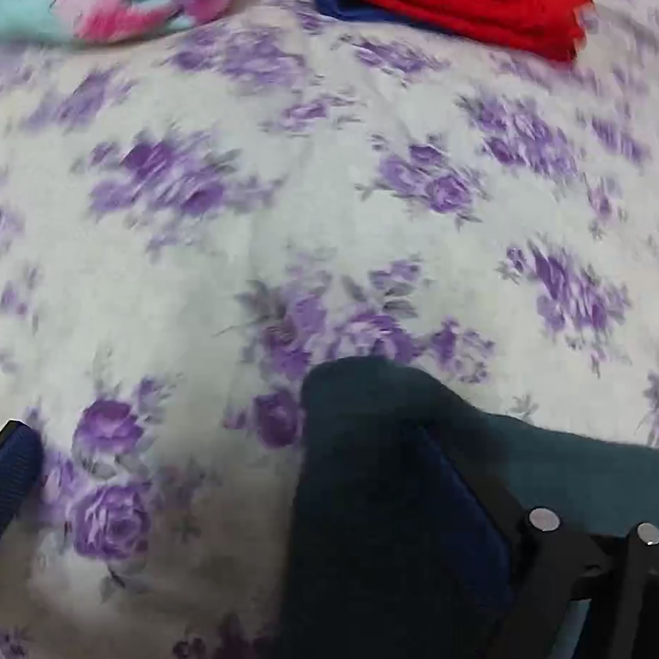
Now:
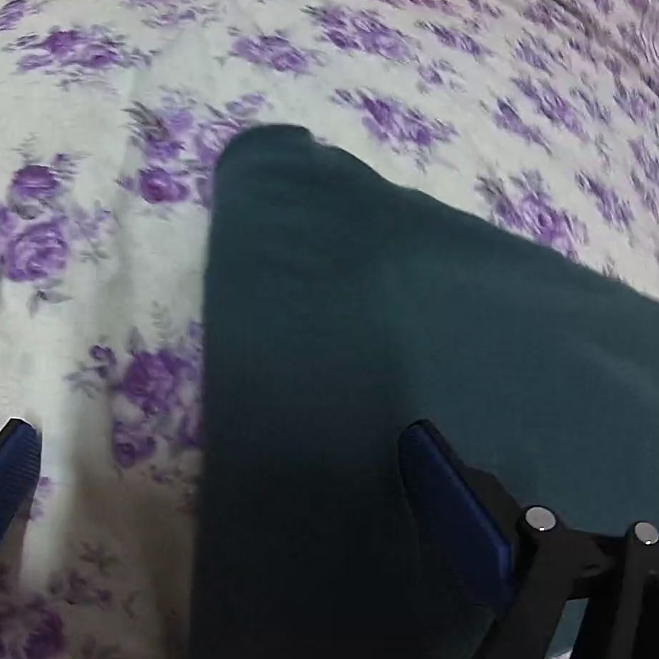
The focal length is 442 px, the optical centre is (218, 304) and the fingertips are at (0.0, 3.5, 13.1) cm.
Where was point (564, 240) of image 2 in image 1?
out of view
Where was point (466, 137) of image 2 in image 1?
[639, 307]
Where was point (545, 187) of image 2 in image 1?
out of view
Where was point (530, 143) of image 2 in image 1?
out of view
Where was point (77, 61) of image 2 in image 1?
[172, 202]
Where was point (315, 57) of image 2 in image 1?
[478, 183]
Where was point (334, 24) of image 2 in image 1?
[493, 126]
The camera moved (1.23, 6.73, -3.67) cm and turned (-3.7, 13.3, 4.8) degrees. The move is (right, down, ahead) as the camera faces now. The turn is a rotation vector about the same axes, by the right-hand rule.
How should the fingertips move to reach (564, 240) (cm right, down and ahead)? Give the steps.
Match in image 1: out of view, so can't triangulate
Depth by eye: about 17.1 cm
Right of the camera: about 17.5 cm
Down from the camera: about -3.2 cm
Offset = (right, down, depth) - fingertips = (17.5, -3.2, 17.1) - (0.0, 3.5, 13.1) = (17.5, -6.7, 4.0) cm
If I closed now, would that point be between the fingertips? no
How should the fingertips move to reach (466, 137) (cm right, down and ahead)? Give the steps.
Match in image 1: (639, 307)
Lens distortion: too large to triangulate
Depth by eye: about 19.5 cm
Right of the camera: about 13.1 cm
Down from the camera: about -8.9 cm
Offset = (right, down, depth) - fingertips = (13.1, -8.9, 19.5) - (0.0, 3.5, 13.1) = (13.1, -12.4, 6.4) cm
If I closed now, would that point be between the fingertips? no
